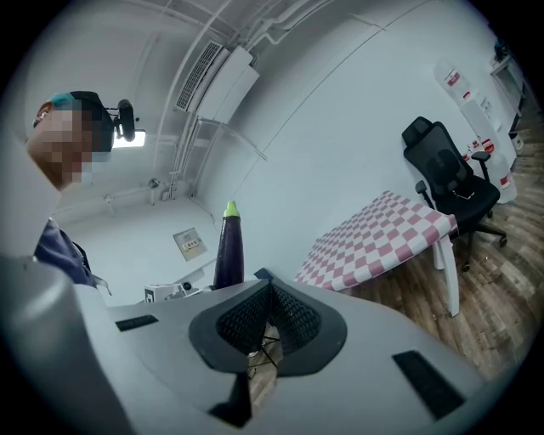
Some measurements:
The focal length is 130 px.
what's the real distance the spot at (252, 230) to the spot at (178, 132)
[feet] Just the number.
Answer: 6.0
What distance separates the spot at (286, 115) from the camera (feet)? Just the number.
Answer: 4.1
How far from the camera would you say the spot at (178, 132) is (feet)? Just the number.
Answer: 4.5
Please tell me the depth of the spot at (295, 150) as seen from the camera. [feet] Just the number.
Answer: 4.5
How far apart are the spot at (286, 115) and the spot at (286, 212) in real space, point to point (feet)? Just the number.
Answer: 3.9
which is nearer, the spot at (330, 117) or the spot at (233, 181)
Answer: spot at (330, 117)
distance camera the spot at (252, 230)
[feet] Just the number.
Answer: 6.6
